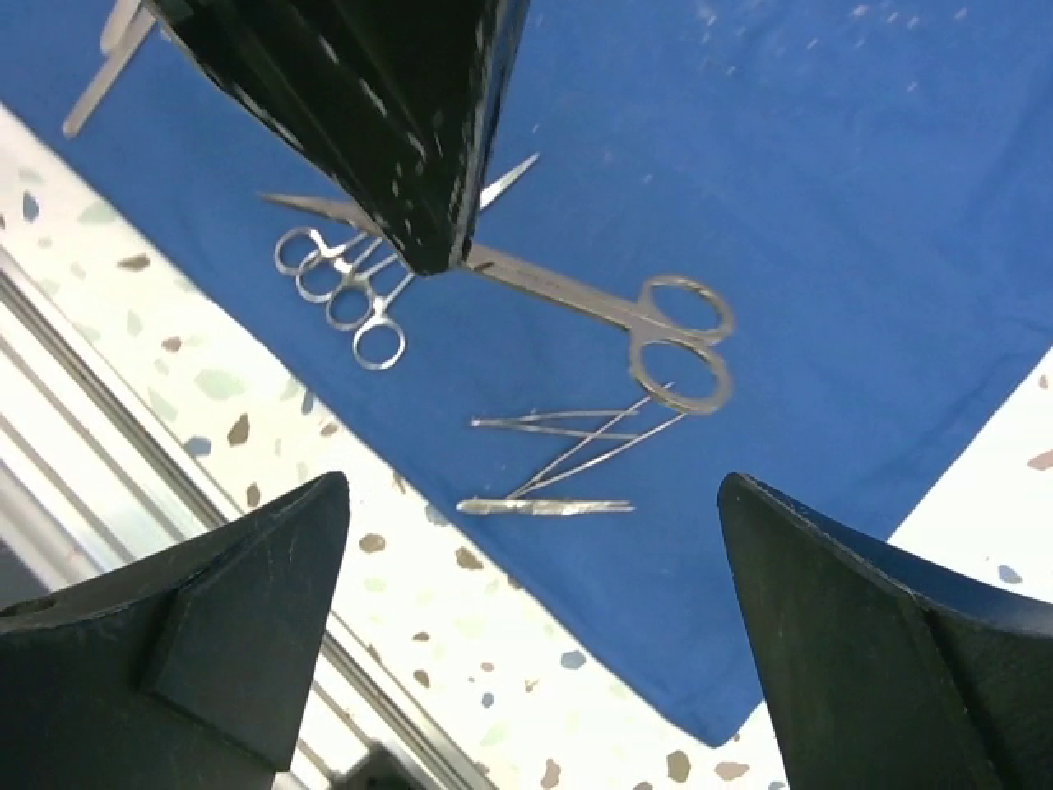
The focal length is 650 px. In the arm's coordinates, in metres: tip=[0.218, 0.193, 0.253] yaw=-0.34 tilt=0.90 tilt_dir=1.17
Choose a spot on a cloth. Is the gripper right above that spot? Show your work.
Cloth: at (831, 160)
Where the gripper would land: (506, 445)
Offset right in the picture ≈ 0.201 m
Offset up in the picture ≈ 0.176 m
Picture right, in the arm's axes = (cos(yaw), sin(yaw)) = (cos(-0.34), sin(-0.34)) = (0.943, -0.333)
Picture up, in the arm's axes = (-sin(yaw), cos(yaw)) = (0.333, 0.943)
Move = offset right * picture right + offset up * picture up = 0.201 * (0.943, -0.333) + 0.176 * (0.333, 0.943) = (0.248, 0.099) m
Goal = tip + move = (0.218, 0.193) + (0.248, 0.099) = (0.466, 0.292) m
Distance to move = sqrt(0.248^2 + 0.099^2) = 0.267 m
Lined up (within 0.02 m)? 0.267 >= 0.02, so no
